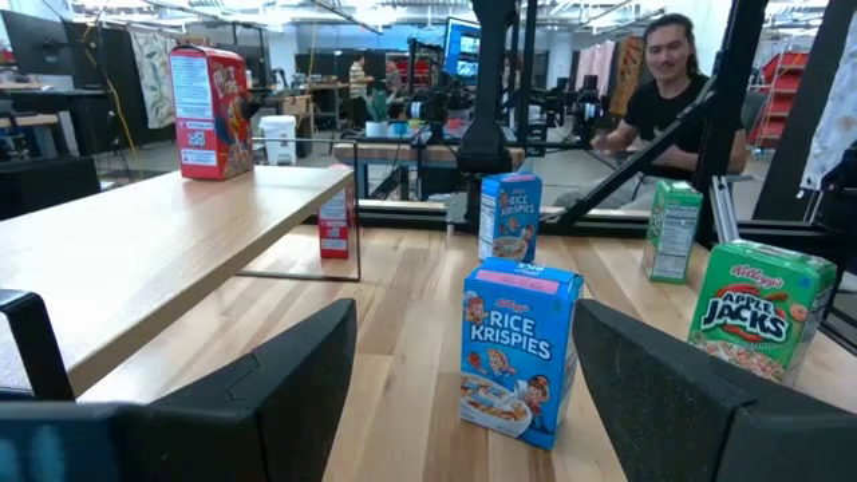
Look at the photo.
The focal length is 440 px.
Which is closer to the manipulator's fingertips, the green cereal box @ (769,283) or the blue box @ (518,354)?
blue box
Should the end effector go left or right so it's aligned with the red box @ (206,68)?
left
How far to go forward till I'm level with the red box @ (206,68)? (in cm) A rough figure will do. Digits only.
34
